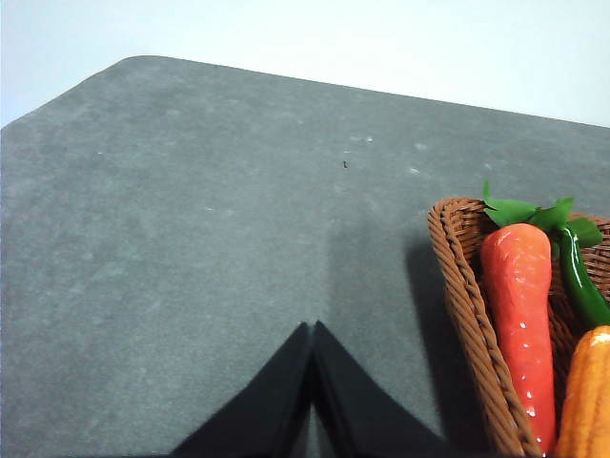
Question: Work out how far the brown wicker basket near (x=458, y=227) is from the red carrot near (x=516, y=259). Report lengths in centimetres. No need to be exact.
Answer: 5 centimetres

